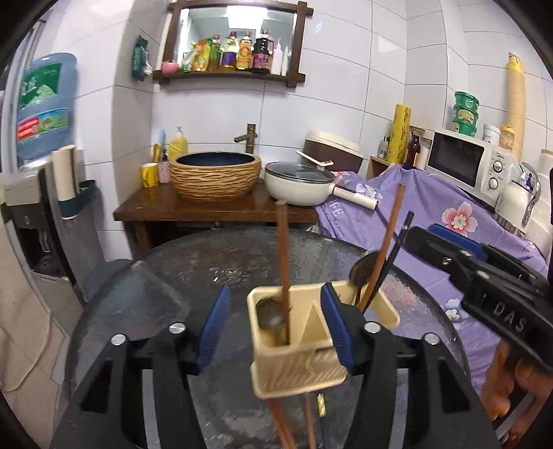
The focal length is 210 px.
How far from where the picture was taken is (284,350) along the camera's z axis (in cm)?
14.7

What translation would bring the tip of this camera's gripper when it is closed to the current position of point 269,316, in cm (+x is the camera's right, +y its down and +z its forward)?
(-0.6, 4.8, 6.9)

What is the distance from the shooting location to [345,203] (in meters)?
0.787

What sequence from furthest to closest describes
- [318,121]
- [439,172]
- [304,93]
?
[318,121] > [304,93] > [439,172]

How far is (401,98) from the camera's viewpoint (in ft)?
3.281

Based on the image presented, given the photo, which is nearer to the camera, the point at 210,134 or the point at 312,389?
the point at 312,389

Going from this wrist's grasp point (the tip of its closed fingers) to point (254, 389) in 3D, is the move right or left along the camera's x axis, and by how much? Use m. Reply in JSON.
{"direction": "left", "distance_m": 0.029}

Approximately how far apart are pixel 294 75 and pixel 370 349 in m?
1.140

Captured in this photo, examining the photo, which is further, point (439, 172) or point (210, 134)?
point (210, 134)

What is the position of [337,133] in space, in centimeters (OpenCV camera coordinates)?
(35.3, -57.0, 108.9)

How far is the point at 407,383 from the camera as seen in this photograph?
0.755ft

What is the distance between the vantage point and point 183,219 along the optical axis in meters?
0.703

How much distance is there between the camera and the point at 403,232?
20.3cm

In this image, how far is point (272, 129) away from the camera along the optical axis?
1.027 metres

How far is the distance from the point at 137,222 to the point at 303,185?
0.644 meters

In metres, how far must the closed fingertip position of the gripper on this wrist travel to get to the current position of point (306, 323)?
0.127

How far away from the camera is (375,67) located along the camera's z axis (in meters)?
0.886

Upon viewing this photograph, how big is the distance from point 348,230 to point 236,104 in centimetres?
81.8

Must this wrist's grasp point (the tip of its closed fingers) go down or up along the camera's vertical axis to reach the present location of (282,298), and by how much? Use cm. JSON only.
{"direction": "down", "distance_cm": 2.9}

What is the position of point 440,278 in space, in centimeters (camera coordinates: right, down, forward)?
(57.2, 16.0, 56.1)

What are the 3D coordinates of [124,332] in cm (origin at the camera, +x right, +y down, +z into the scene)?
(-26.0, 17.2, 26.7)

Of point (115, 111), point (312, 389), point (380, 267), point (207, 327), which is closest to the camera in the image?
point (207, 327)

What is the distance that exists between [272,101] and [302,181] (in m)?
0.563

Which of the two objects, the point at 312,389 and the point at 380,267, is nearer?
the point at 380,267

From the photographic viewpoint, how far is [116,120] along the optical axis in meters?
0.551

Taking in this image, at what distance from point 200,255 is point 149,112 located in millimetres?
885

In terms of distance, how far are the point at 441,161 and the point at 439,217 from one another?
0.314m
